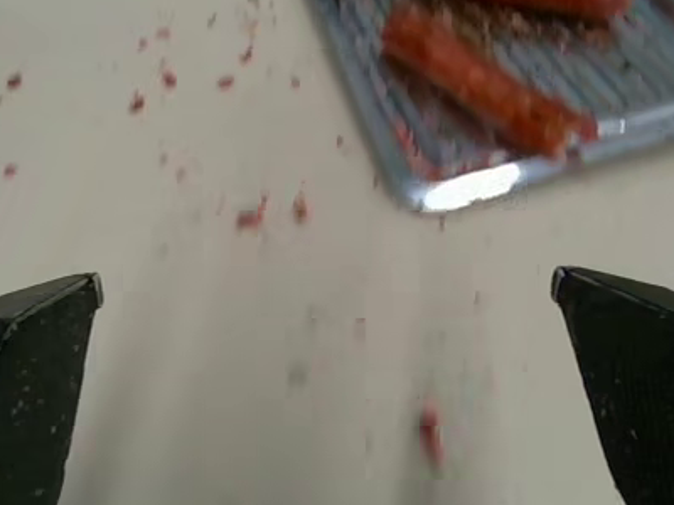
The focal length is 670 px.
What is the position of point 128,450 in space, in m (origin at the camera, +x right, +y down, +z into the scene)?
(-0.060, 0.057, 0.189)

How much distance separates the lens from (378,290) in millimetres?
218

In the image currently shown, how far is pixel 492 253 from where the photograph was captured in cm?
22.6

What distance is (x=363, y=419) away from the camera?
0.19 meters

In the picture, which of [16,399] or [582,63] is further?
[582,63]

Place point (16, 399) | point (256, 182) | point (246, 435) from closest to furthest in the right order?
1. point (16, 399)
2. point (246, 435)
3. point (256, 182)

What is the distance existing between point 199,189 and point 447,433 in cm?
11.7

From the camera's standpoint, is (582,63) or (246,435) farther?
(582,63)

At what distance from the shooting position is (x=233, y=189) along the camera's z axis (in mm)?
235

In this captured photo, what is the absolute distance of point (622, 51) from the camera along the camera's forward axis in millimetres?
266

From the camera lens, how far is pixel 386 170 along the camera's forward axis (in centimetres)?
23.6

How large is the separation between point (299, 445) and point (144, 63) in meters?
0.17

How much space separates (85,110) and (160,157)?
0.04 meters

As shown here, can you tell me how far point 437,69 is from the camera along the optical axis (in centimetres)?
24.3

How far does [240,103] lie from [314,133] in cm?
3.3

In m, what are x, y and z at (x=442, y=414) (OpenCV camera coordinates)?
(0.030, 0.047, 0.194)

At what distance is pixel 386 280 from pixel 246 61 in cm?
11.3

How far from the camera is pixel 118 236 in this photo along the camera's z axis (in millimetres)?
223

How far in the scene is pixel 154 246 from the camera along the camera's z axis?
0.22 metres

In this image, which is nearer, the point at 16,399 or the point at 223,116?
the point at 16,399

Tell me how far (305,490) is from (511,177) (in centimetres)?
12.1

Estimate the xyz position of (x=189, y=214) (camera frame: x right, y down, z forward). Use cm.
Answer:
(-5.1, -1.3, 22.9)

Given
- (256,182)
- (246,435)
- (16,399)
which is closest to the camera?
(16,399)
